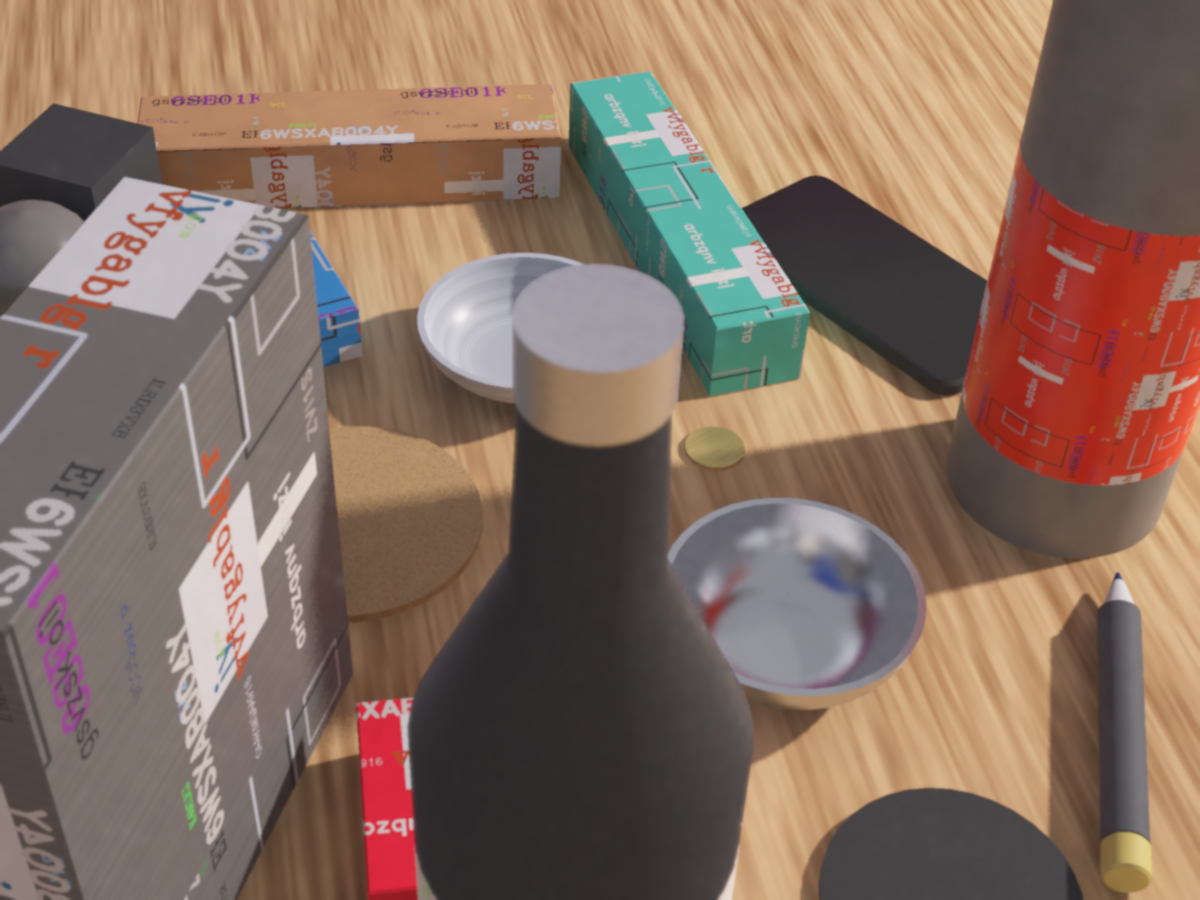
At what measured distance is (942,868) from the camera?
22.65 inches

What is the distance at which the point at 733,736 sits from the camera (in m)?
0.372

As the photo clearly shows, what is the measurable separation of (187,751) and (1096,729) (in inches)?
12.64

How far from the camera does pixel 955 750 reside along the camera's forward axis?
616mm

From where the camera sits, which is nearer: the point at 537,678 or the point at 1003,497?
the point at 537,678

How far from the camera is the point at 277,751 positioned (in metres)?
0.568

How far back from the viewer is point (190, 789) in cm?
50.2

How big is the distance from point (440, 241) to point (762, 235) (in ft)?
0.495

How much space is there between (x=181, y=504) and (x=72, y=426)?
3.9 cm

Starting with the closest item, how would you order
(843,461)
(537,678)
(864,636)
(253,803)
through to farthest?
(537,678) < (253,803) < (864,636) < (843,461)

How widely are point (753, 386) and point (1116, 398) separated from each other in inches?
6.76

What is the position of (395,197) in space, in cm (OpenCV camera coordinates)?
(-9.8, -12.1, 84.0)

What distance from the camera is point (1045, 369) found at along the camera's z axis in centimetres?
63.3

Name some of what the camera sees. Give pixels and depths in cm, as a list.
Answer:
- bowl [802, 599]: 66.0 cm
- phone [874, 278]: 80.0 cm

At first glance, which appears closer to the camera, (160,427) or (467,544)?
(160,427)

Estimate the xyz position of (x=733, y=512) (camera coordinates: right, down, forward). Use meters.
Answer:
(0.050, 0.023, 0.657)

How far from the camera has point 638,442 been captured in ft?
1.020

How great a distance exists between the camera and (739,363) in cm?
74.0
